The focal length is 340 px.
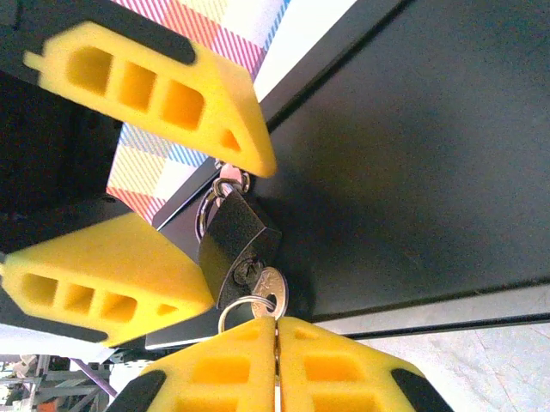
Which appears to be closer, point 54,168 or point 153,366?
point 153,366

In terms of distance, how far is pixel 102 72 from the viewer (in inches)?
3.45

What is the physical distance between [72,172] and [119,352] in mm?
337

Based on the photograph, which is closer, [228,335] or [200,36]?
[228,335]

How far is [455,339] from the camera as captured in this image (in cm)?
22.2

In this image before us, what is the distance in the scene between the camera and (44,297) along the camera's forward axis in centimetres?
10.5

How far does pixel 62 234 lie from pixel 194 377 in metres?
0.081

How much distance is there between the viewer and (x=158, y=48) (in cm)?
8.2

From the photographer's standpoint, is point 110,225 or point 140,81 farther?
point 110,225

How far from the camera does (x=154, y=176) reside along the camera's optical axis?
0.671 meters

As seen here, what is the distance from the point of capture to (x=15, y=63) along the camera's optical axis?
0.082 meters

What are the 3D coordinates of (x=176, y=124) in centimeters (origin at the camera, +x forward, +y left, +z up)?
(9.0, 2.5, 2.2)

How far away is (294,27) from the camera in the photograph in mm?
507

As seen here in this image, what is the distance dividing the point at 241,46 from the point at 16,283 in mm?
596

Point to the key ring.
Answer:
(233,312)

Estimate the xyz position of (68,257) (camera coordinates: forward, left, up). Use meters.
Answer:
(0.106, 0.064, -0.016)

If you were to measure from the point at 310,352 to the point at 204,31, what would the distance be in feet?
2.005

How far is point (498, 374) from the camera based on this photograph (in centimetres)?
19.8
